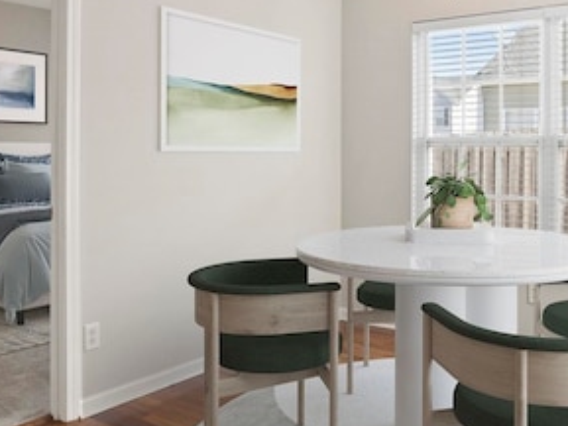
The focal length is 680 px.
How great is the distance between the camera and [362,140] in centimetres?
464

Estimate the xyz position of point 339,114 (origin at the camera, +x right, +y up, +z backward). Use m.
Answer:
(0.40, 0.70, -4.72)

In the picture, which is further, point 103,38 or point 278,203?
point 278,203

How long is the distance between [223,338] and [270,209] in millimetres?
1716

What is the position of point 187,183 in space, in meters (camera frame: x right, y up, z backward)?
(-0.50, 0.17, -3.71)

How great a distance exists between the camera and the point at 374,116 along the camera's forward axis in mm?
4570

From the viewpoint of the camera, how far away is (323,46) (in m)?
4.53

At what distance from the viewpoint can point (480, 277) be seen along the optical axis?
2.05 m

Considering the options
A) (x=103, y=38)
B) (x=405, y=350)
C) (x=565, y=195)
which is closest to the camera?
(x=405, y=350)

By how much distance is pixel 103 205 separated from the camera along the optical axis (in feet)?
10.9

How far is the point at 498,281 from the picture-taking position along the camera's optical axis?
204cm

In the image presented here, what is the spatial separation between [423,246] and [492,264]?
1.43 ft

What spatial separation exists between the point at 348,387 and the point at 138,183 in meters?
1.44

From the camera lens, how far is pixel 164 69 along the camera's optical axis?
3.51 meters

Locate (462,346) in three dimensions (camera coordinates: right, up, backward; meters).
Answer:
(0.50, -0.37, -1.86)

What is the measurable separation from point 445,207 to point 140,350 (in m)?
1.69

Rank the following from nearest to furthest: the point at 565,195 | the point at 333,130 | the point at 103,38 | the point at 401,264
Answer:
the point at 401,264 < the point at 103,38 < the point at 565,195 < the point at 333,130

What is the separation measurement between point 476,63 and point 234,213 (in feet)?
5.85

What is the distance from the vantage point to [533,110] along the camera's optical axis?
3926 millimetres

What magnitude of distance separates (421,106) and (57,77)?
2299 millimetres

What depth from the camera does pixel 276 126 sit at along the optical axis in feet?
13.8

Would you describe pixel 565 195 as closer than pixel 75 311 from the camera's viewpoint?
No
